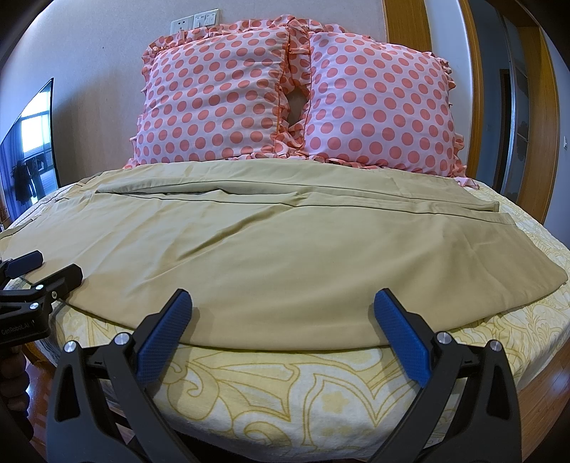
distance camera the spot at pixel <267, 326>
The camera is 105 millimetres from the spot at pixel <267, 326>.
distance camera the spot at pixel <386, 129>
The camera is 386 millimetres from the spot at pixel <386, 129>.
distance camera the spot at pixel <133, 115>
The camera is 552 millimetres from the spot at pixel <133, 115>.
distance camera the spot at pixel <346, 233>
The camera is 185 millimetres from the spot at pixel <346, 233>.
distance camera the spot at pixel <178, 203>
The camera is 246 millimetres from the spot at pixel <178, 203>.
